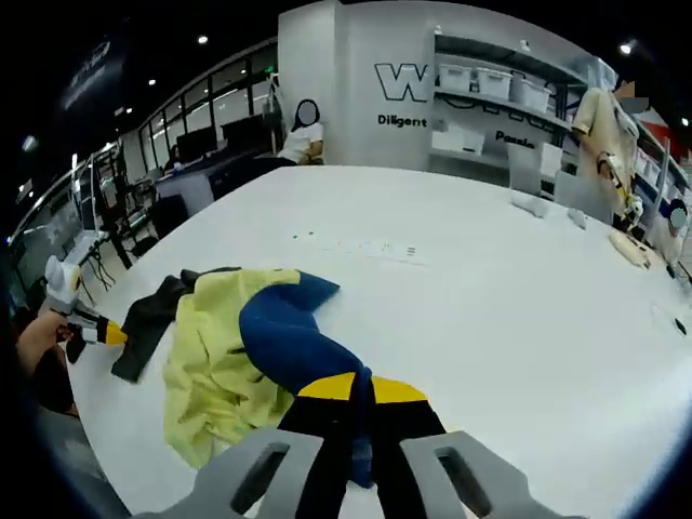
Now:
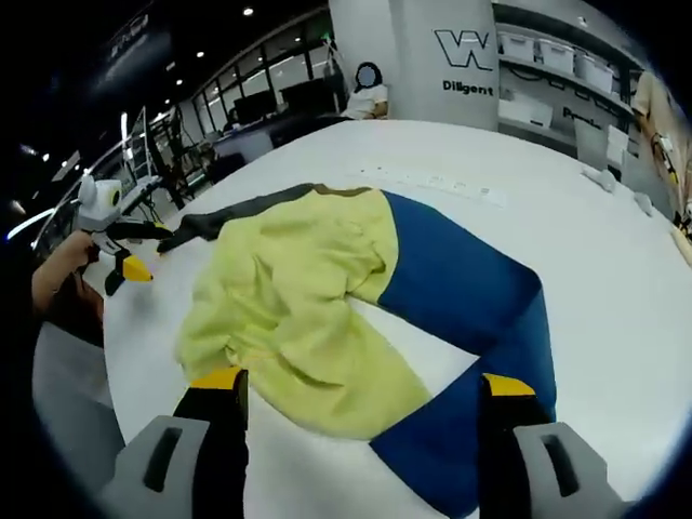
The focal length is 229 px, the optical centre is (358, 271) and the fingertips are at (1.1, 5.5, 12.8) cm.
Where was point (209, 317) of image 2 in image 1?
[186, 403]
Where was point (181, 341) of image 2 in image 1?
[168, 425]
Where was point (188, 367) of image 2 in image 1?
[186, 449]
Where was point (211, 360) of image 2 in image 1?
[199, 438]
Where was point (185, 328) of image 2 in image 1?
[169, 413]
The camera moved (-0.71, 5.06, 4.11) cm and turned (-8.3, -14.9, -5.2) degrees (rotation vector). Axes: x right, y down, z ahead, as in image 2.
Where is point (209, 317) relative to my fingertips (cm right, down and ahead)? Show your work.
Match in image 1: (186, 403)
Lens distortion: too large to triangulate
Depth ≈ 15.6 cm
Right of the camera ≈ -12.2 cm
Down from the camera ≈ 3.8 cm
From the fingertips = (right, down, depth) - fingertips = (-12.2, 3.8, 15.6) - (1.1, 5.5, 12.8) = (-13.3, -1.7, 2.8) cm
Would the fingertips close on that exact spot? no
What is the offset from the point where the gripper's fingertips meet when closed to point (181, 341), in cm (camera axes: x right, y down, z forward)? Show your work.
Match in image 1: (168, 425)
Lens distortion: too large to triangulate
Depth ≈ 14.8 cm
Right of the camera ≈ -15.5 cm
Down from the camera ≈ 6.1 cm
From the fingertips = (right, down, depth) - fingertips = (-15.5, 6.1, 14.8) - (1.1, 5.5, 12.8) = (-16.6, 0.6, 2.0) cm
Would the fingertips close on that exact spot? no
